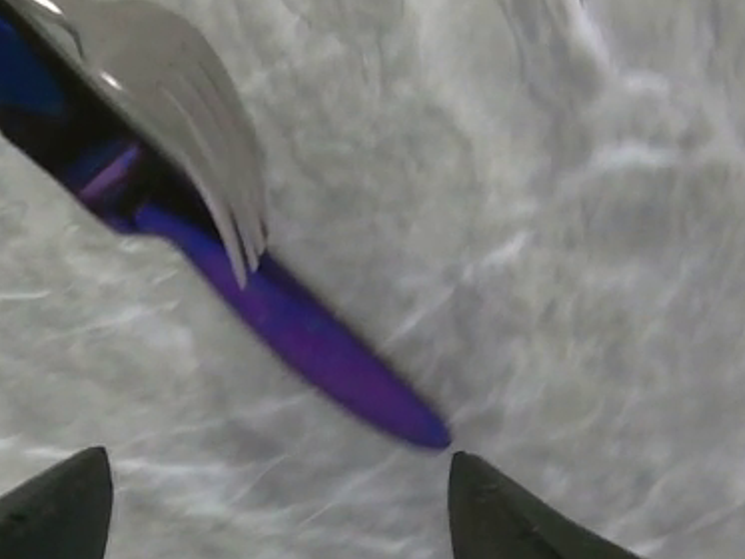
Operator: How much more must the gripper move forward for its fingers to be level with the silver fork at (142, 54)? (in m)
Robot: 0.060 metres
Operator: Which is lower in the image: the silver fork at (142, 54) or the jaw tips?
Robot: the jaw tips
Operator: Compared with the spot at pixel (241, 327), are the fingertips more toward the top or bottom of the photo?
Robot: bottom
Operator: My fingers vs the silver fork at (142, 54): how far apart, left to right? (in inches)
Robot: 1.0 inches left
